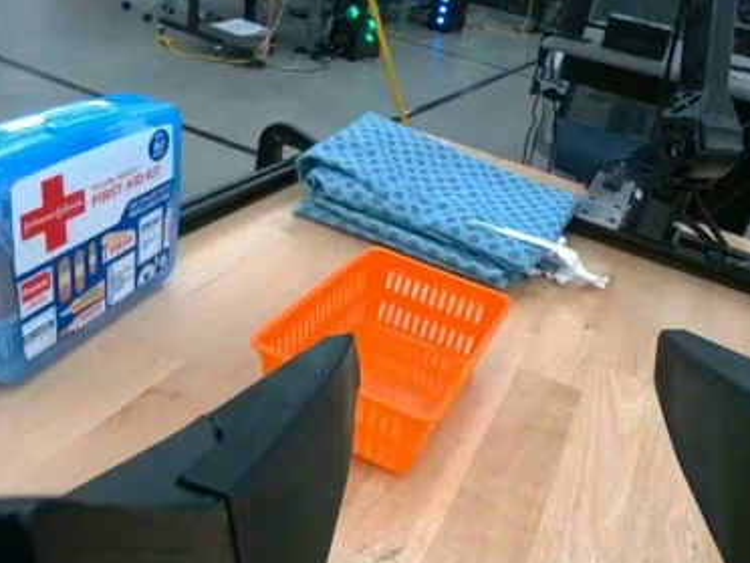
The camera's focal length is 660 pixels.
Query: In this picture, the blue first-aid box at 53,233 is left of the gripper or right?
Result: left
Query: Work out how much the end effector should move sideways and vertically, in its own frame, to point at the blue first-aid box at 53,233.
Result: 224 mm to the left, 61 mm down
